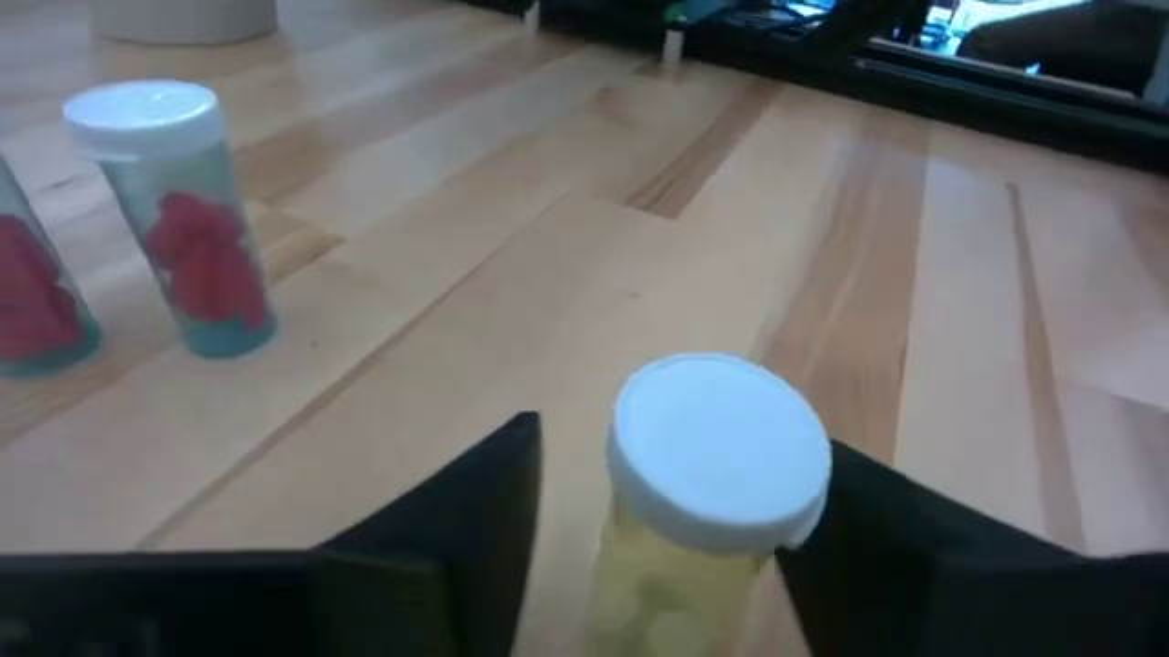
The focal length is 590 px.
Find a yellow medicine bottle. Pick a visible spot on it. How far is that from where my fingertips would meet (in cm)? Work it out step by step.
Where the fingertips would meet: pixel (645, 437), depth ≈ 11.0 cm
Yellow medicine bottle: pixel (720, 455), depth ≈ 7.0 cm
Ahead = object depth - fingertip depth = 7.0 - 11.0 = -4.0 cm
Right of the fingertips ≈ 0.5 cm
Down from the fingertips ≈ -0.5 cm
Total distance = sqrt(ahead^2 + right^2 + down^2) = sqrt((-4.0)^2 + 0.5^2 + (-0.5)^2) = 4.1 cm
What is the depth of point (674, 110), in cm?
33.5
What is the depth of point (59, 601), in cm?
3.7
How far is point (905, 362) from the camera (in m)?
0.186
